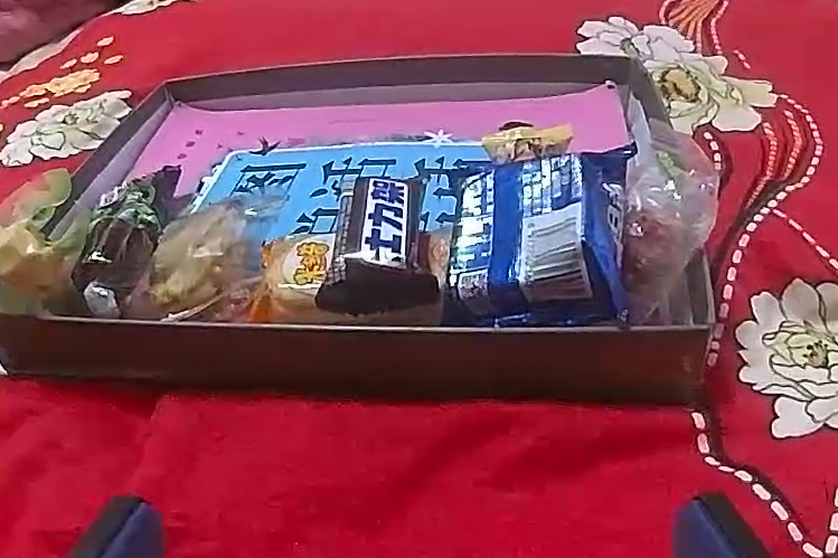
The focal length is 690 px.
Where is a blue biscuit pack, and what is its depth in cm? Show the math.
Location: (540, 228)
Endpoints: (452, 237), (621, 237)
Apparent size = 621 - 452 = 169 px
Physical size: about 5.7 cm
Depth = focal length * physical size / apparent size = 690 * 5.7 / 169 = 23.3 cm
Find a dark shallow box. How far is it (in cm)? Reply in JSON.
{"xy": [577, 365], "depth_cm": 22.1}
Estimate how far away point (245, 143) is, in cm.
39.4
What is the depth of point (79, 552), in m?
0.089
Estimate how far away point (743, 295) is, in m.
0.266
